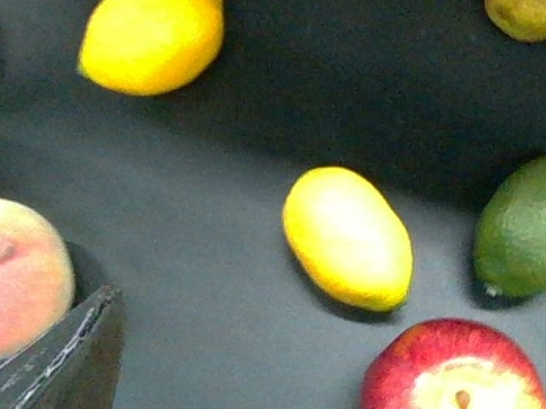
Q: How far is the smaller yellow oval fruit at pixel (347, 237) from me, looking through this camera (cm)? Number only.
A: 31.6
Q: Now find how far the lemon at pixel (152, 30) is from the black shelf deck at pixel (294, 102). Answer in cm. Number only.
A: 9.7
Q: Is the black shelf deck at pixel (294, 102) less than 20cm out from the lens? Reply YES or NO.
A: NO
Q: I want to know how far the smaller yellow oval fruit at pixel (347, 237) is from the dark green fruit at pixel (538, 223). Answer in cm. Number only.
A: 9.8
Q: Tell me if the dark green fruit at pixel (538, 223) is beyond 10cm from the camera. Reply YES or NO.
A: YES
